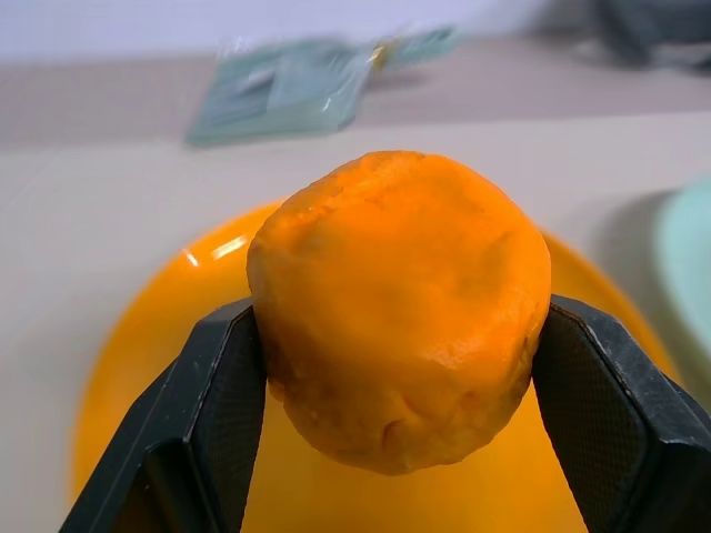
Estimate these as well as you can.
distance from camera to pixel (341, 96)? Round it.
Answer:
13 inches.
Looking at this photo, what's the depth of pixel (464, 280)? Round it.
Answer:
3 inches.
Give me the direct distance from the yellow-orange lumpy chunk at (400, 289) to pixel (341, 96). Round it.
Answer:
11 inches.
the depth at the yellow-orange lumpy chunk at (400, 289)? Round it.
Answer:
3 inches.
